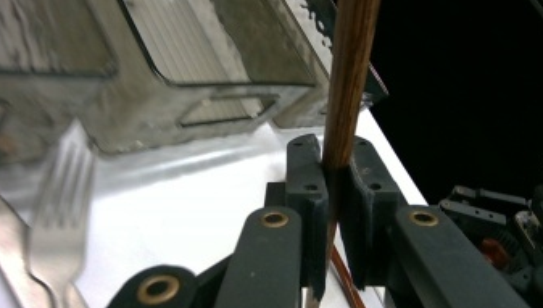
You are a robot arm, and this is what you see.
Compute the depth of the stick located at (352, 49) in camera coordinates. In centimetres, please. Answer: About 6.9 cm from the camera.
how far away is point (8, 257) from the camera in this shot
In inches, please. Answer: That's 6.3 in.
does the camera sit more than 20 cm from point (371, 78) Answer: yes
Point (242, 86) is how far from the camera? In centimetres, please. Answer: That's 20.9 cm.
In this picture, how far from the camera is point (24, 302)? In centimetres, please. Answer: Point (24, 302) sits about 15.5 cm away.
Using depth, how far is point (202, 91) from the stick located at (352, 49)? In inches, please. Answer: Estimated: 5.1 in.
